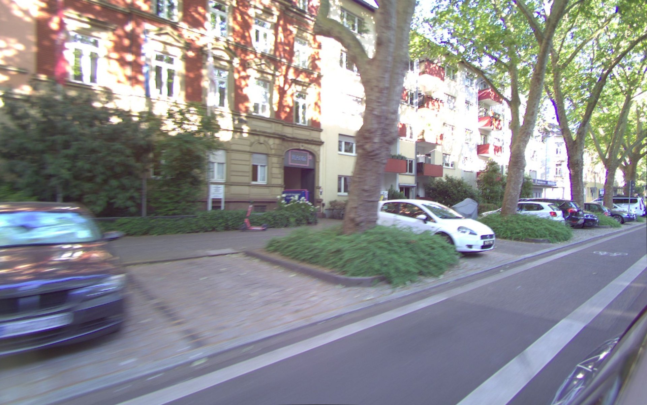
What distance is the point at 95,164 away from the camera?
1043cm

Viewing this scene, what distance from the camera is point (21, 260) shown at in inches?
134

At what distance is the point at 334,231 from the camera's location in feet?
27.0

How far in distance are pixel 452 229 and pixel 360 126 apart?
12.5 ft

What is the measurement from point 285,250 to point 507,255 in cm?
604

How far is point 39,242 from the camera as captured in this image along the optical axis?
397 cm

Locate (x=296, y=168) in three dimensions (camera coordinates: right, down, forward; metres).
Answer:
(-1.59, -1.97, 23.15)

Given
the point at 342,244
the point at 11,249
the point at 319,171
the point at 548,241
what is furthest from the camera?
the point at 319,171

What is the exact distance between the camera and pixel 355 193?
7865 mm

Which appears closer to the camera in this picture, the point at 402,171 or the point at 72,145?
the point at 72,145

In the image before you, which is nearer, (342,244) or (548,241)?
(342,244)

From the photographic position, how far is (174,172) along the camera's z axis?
1263cm

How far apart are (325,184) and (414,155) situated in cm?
1038

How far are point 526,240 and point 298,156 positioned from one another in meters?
12.8

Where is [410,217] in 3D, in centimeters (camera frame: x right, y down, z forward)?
(273, 55, 999)

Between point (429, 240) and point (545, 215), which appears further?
point (545, 215)

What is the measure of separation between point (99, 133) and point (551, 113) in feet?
102

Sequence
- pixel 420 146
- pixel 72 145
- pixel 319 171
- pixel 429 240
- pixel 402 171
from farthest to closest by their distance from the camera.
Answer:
pixel 420 146 → pixel 402 171 → pixel 319 171 → pixel 72 145 → pixel 429 240

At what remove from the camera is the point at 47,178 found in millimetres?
10572

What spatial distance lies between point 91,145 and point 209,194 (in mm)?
5722

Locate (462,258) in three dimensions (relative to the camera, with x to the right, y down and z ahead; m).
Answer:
(3.64, 1.45, 8.48)

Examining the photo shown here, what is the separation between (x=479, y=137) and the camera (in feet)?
117

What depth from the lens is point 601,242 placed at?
12.3 m
